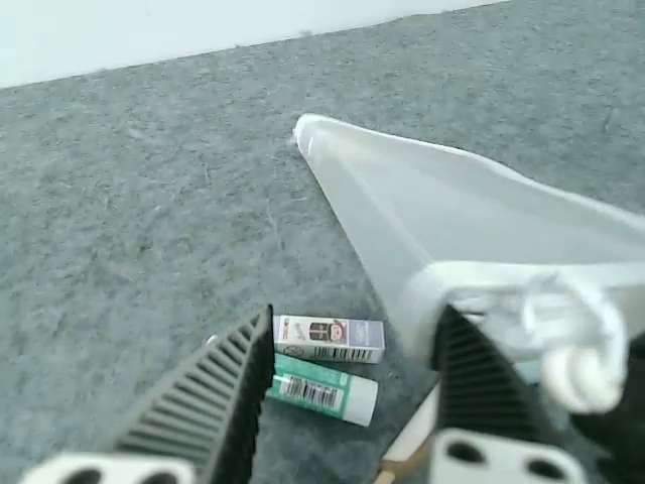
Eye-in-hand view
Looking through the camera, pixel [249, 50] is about 36 cm away.
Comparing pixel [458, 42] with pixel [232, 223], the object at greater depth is pixel [458, 42].
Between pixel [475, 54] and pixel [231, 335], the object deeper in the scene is pixel [475, 54].
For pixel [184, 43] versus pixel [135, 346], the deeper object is pixel [184, 43].
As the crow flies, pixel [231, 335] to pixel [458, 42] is 34 cm.
